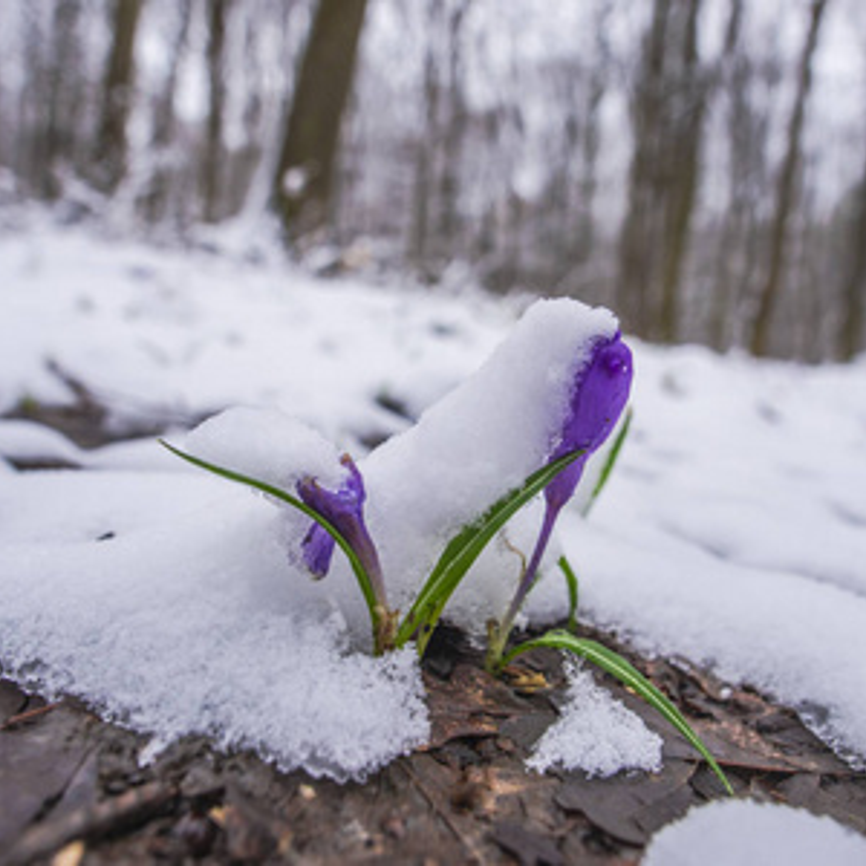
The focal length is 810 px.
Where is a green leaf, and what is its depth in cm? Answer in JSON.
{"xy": [627, 679], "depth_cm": 14.8}
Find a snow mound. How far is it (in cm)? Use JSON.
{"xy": [596, 734], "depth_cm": 15.6}
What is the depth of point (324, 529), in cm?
15.2
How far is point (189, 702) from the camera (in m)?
0.141
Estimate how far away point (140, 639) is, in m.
0.150
